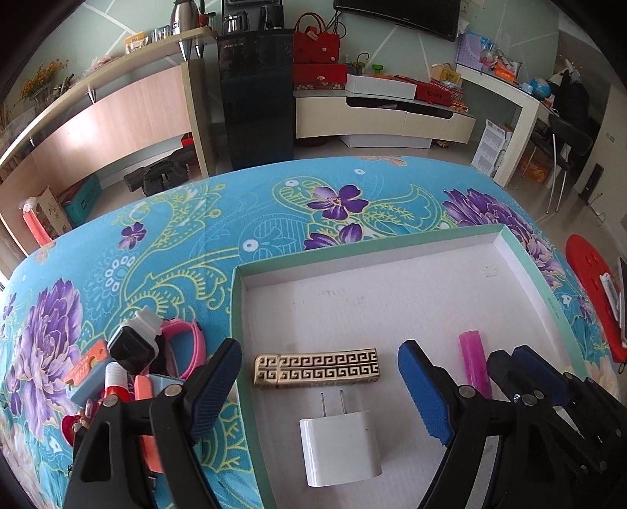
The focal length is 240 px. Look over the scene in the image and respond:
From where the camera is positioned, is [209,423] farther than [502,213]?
No

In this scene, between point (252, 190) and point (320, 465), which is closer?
point (320, 465)

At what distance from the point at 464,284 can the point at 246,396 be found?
206 millimetres

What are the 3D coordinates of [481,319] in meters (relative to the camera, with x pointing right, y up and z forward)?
(0.146, -0.039, 0.177)

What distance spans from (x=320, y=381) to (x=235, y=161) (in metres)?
1.170

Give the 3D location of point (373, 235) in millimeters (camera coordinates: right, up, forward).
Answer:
(55, 40, 231)

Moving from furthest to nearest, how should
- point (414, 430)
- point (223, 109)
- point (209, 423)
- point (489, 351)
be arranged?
point (223, 109) > point (489, 351) > point (414, 430) > point (209, 423)

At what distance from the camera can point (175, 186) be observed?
1.005 m

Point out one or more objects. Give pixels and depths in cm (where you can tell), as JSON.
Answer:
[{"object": "white tray", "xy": [392, 250], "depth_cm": 20.0}, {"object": "black watch", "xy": [133, 347], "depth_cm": 12.2}, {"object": "white plug charger", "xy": [338, 446], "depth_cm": 10.4}, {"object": "gold-and-black patterned bar", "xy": [317, 369], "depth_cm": 14.0}, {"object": "pink band", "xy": [183, 339]}]

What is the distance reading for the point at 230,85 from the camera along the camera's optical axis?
0.730 metres

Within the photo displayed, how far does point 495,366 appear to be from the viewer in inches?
4.28

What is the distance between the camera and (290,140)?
41.03 inches

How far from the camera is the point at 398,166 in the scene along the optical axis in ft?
1.003

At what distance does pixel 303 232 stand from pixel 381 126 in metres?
1.251

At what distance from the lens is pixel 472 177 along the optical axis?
12.90 inches

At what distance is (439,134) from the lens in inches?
48.71

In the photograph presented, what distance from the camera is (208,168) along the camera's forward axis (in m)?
0.807

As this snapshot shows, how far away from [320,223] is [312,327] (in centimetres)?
11.1
